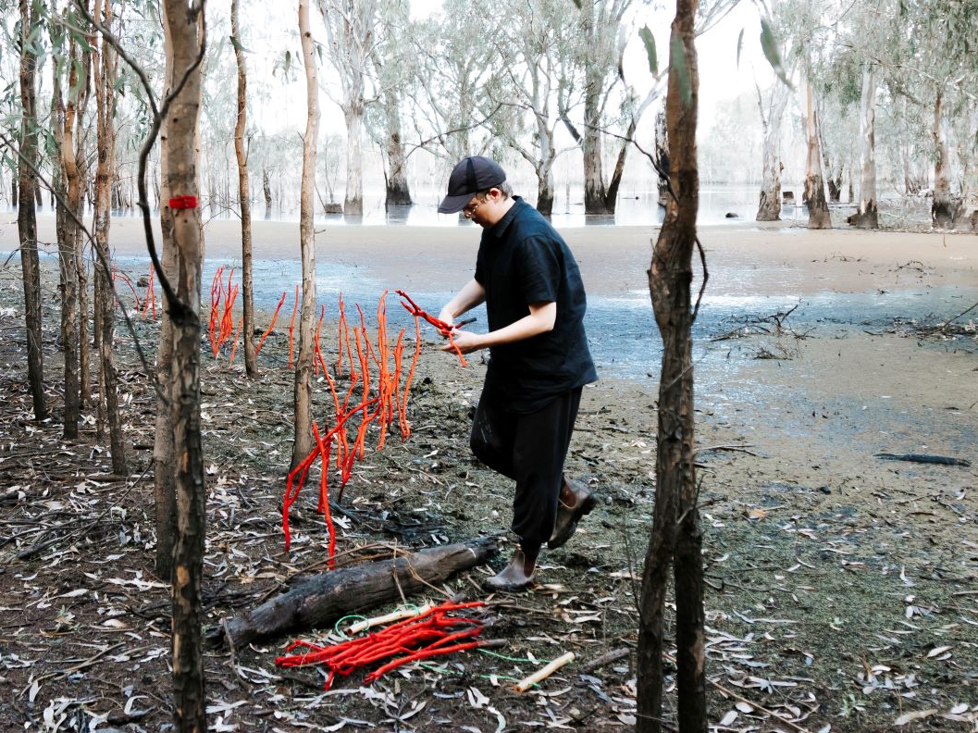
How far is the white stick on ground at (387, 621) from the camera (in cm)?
329.9
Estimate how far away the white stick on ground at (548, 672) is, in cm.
299.6
